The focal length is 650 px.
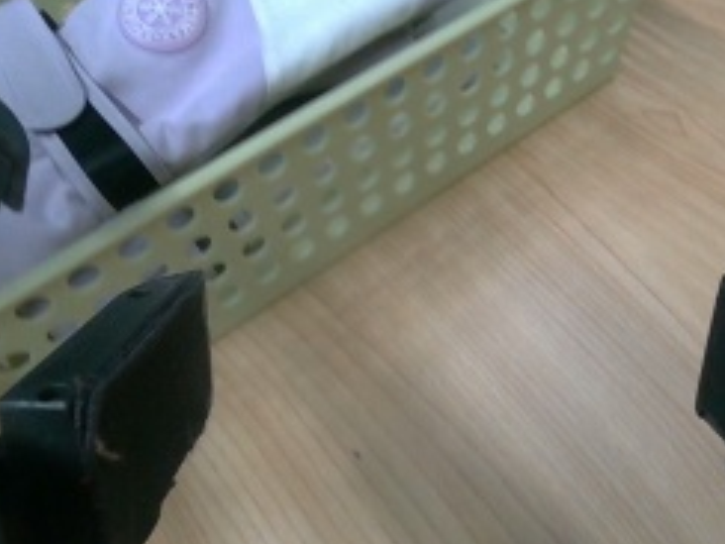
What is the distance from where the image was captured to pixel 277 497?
0.680ft

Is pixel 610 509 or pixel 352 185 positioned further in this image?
pixel 352 185

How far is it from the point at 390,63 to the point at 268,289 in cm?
9.1

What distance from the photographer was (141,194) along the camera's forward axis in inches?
8.26

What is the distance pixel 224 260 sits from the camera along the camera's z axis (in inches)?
8.14

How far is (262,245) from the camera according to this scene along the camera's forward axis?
0.214m

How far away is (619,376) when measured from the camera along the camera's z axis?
212mm

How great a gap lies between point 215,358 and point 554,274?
127 mm

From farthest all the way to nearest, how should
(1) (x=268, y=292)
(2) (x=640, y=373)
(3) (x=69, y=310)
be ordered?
(1) (x=268, y=292), (2) (x=640, y=373), (3) (x=69, y=310)

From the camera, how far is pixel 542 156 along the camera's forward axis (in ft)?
0.867

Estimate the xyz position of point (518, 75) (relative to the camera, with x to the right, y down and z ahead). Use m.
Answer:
(0.057, -0.071, 0.232)

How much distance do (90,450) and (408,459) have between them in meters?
0.156

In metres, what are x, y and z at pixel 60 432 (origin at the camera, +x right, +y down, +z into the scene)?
(-0.029, 0.015, 0.063)

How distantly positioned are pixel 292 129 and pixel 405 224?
0.088 metres

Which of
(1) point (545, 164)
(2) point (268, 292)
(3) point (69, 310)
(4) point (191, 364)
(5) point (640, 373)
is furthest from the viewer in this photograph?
(1) point (545, 164)

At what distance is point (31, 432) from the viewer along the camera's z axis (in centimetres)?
6.3

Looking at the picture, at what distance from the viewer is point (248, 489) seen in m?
0.210

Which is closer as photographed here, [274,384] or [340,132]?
[340,132]

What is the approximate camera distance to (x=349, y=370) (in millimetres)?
226

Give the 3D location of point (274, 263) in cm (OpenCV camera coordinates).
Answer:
(-3.0, -0.3, 22.4)

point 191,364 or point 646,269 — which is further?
point 646,269

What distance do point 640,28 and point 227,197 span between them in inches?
8.68

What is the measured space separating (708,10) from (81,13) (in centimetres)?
27.1
